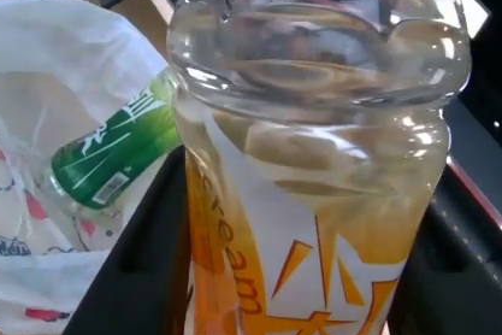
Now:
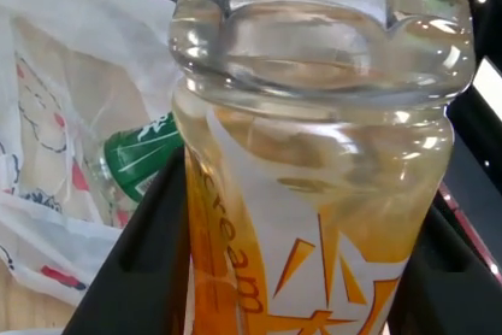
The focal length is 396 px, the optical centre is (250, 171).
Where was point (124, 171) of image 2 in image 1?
[78, 187]
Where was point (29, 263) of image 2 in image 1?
[12, 314]
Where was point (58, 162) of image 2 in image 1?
[10, 199]
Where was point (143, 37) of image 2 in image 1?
[62, 40]
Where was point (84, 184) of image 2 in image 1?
[43, 212]
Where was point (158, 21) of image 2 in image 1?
[71, 20]
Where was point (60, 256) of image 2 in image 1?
[39, 295]
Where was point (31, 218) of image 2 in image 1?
[2, 272]
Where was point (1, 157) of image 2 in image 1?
out of view
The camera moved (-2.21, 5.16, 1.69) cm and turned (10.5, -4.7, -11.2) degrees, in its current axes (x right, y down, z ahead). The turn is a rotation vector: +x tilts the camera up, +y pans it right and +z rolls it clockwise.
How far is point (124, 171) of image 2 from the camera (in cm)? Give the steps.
Same point in image 1: (78, 187)
Lens distortion: small
Without the rotation = (78, 187) rotated by (-10.5, 4.7, 11.2) degrees = (106, 228)
Shift in y = 228 - 171 = 57 px
Pixels from centre = 228 - 171 = 57 px
Depth = (focal length · move down - pixels from centre · move ahead) / shift = (396 · 5.16 - 57 · 1.69) / 57 = (2043.36 - 96.33) / 57 = 1947.03 / 57 = 34.2 cm
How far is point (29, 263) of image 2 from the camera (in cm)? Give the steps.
Same point in image 1: (12, 314)
Lens distortion: small
Without the rotation = (12, 314) rotated by (-10.5, 4.7, 11.2) degrees = (8, 344)
Shift in y = 344 - 263 = 81 px
Pixels from centre = 344 - 171 = 173 px
Depth = (focal length · move down - pixels from centre · move ahead) / shift = (396 · 5.16 - 173 · 1.69) / 81 = (2043.36 - 292.37) / 81 = 1750.99 / 81 = 21.6 cm
